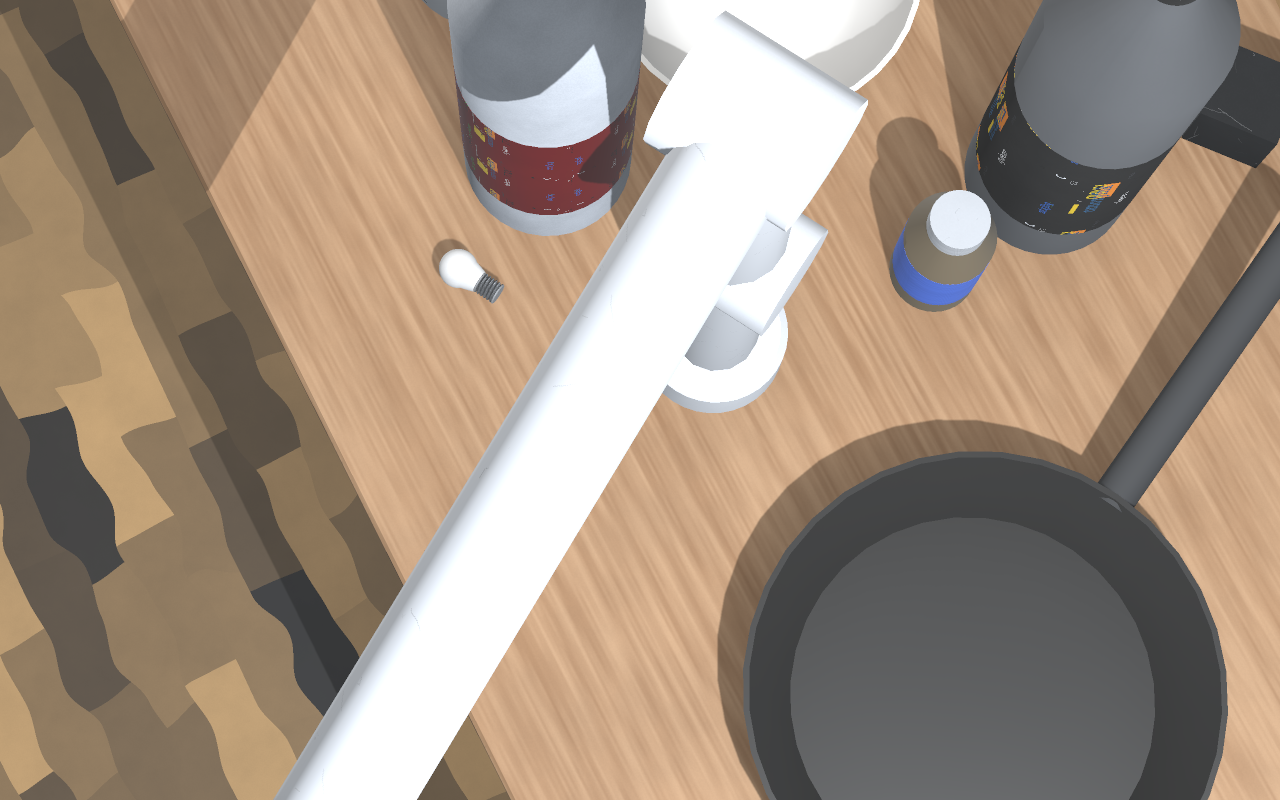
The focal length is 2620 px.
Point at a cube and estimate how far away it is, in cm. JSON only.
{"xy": [1242, 111], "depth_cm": 135.9}
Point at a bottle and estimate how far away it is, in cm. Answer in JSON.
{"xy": [943, 250], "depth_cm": 129.3}
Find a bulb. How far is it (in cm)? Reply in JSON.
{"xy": [468, 274], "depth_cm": 135.4}
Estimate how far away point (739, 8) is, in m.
1.403
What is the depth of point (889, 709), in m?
1.329
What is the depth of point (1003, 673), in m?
1.334
